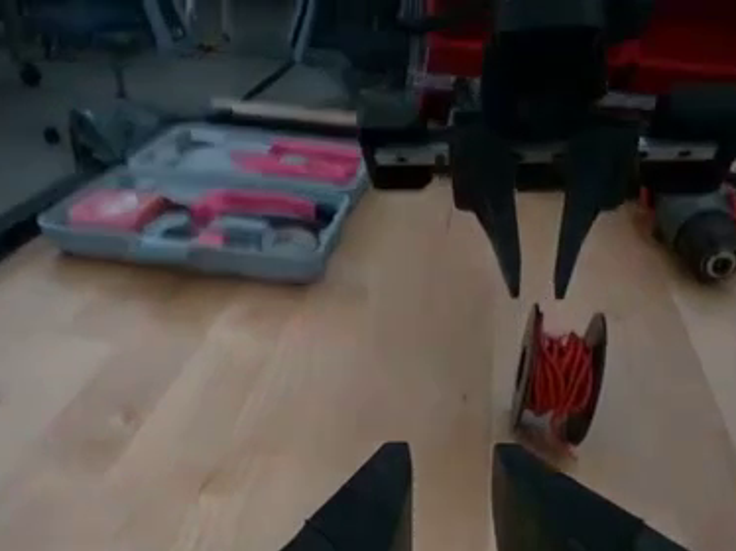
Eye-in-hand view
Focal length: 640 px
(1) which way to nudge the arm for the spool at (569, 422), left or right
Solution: right
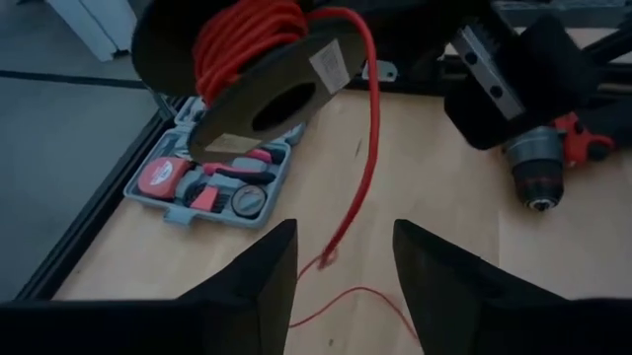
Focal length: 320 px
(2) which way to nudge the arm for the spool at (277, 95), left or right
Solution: left
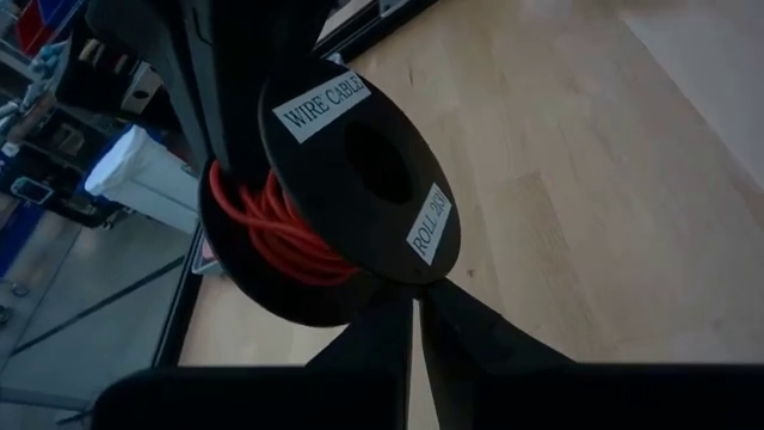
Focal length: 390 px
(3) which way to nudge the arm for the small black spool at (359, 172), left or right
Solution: left
